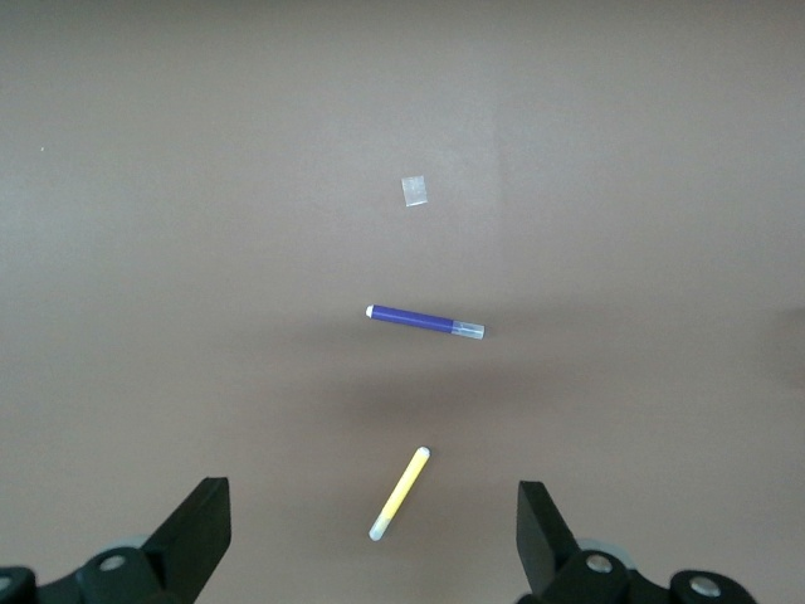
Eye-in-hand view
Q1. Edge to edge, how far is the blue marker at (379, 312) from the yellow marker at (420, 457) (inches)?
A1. 5 inches.

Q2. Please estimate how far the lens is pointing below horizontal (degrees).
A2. 80°.

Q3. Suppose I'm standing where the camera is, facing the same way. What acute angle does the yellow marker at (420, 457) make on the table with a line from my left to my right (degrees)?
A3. 62°.

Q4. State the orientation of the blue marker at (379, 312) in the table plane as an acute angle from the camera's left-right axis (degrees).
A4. 11°.

